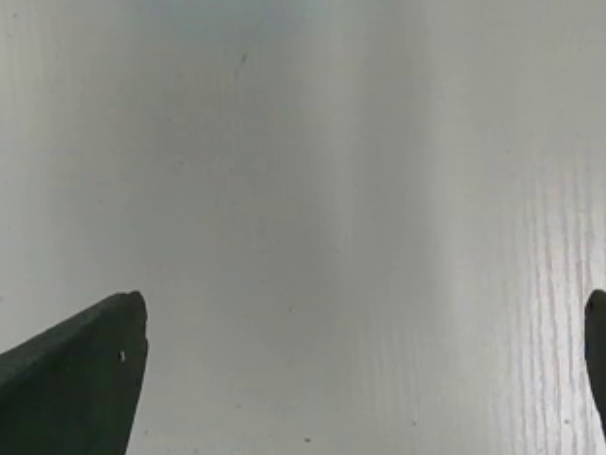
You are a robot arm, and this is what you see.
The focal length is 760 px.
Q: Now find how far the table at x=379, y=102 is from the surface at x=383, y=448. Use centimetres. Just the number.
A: 15.1
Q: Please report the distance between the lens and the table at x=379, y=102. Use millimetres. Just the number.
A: 327
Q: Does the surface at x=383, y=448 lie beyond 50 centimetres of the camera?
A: no
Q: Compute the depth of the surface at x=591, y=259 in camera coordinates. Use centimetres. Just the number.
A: 31.6
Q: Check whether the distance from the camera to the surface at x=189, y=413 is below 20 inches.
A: yes
